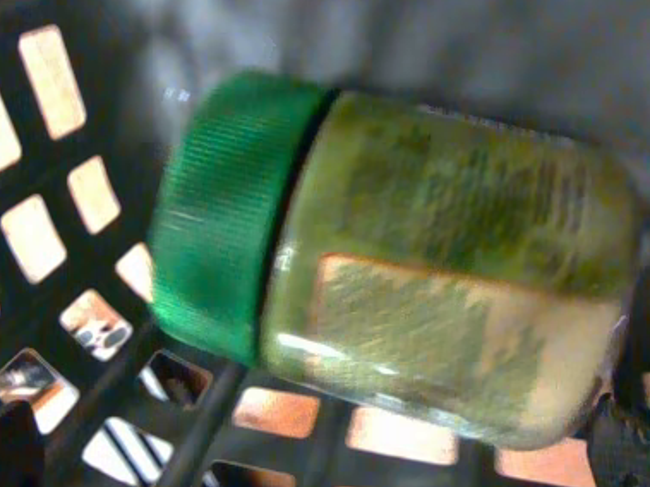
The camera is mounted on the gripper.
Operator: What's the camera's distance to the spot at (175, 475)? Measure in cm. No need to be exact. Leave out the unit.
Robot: 13
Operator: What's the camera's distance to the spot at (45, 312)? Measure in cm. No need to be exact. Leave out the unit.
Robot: 14
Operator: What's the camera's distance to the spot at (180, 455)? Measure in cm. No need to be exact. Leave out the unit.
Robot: 14
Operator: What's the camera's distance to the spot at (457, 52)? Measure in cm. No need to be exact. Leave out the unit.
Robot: 13
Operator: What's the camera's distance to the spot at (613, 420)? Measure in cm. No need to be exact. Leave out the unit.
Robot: 9
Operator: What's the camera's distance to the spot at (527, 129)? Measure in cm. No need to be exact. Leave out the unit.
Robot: 14
